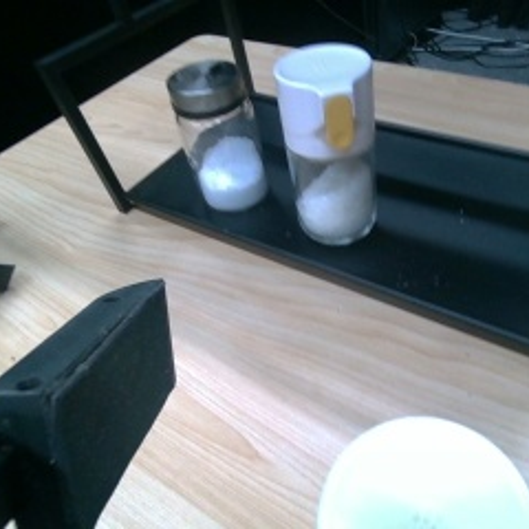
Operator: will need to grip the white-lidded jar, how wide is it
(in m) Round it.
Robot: 0.05 meters
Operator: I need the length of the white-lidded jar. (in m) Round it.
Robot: Roughly 0.13 meters at its longest.
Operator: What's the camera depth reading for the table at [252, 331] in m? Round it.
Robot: I'd estimate 0.33 meters.
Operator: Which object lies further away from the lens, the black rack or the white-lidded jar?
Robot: I think the black rack.
